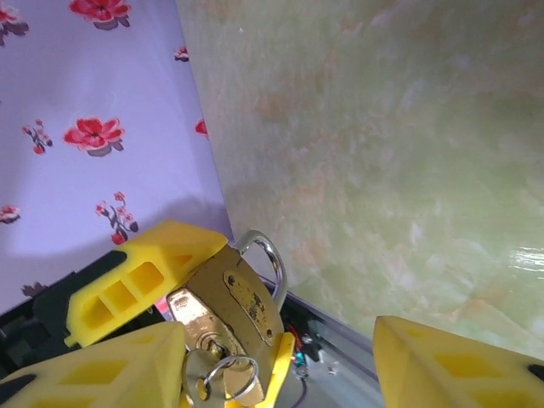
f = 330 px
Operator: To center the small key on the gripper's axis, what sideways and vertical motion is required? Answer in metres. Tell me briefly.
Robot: I'd say 0.026 m to the left and 0.018 m down.
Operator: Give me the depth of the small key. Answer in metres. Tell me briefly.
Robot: Around 0.106 m.
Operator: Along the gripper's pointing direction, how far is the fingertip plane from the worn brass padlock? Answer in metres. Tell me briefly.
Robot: About 0.018 m.
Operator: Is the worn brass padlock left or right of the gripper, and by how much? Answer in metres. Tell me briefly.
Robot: Maybe 0.018 m to the left.
